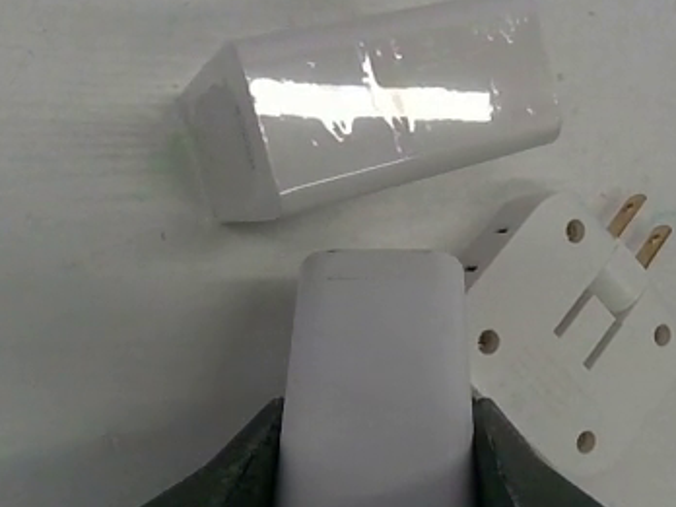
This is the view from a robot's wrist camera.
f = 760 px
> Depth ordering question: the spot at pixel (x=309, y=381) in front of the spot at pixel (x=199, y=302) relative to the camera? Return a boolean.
true
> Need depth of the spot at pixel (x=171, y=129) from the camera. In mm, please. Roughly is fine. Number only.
166
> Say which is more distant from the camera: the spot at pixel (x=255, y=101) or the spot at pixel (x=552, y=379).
spot at pixel (x=552, y=379)
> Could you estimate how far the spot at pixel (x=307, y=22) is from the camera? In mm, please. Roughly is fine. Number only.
175
